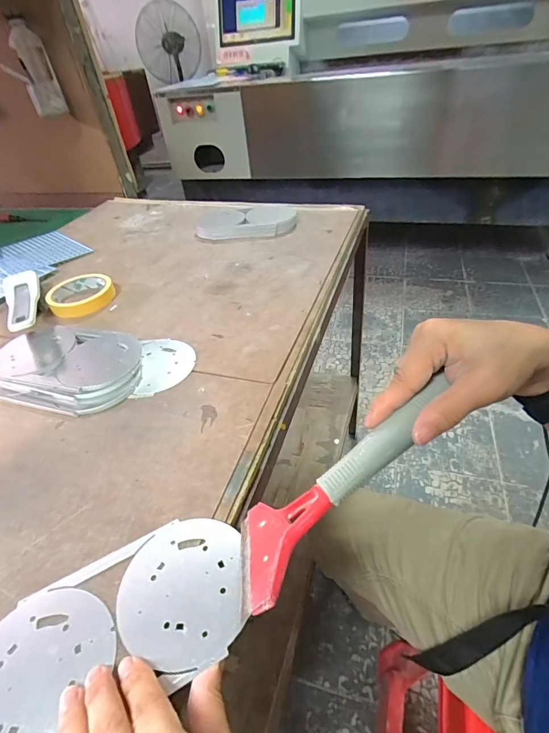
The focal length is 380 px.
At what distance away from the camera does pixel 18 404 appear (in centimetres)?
42.5

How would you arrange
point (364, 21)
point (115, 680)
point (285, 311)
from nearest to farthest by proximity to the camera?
1. point (115, 680)
2. point (285, 311)
3. point (364, 21)

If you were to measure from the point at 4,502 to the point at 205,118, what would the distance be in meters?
1.780

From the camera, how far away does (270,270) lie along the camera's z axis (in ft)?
2.025

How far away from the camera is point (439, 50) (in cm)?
146.8

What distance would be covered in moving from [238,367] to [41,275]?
0.461 m

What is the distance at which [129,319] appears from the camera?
542mm

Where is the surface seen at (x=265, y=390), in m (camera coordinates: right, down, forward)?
(-0.010, 0.026, 0.410)

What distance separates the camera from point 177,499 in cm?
32.0

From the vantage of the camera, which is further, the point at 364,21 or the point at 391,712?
the point at 364,21

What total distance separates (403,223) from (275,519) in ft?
5.709

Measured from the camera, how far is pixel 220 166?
1774 millimetres

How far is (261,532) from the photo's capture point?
0.887 ft

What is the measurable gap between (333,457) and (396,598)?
47.2cm

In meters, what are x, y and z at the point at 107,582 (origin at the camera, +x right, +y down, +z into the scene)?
(-0.119, 0.154, 0.274)

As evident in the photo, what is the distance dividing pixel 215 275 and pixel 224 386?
26.9 centimetres

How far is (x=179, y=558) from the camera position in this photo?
28.1cm

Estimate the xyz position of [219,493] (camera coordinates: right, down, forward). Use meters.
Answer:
(-0.046, 0.106, 0.320)

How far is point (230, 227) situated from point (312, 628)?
0.906 metres

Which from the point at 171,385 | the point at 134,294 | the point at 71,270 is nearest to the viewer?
the point at 171,385

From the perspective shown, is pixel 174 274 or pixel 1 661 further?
pixel 174 274

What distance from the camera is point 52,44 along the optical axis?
2.769ft

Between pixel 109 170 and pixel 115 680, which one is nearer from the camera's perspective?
pixel 115 680
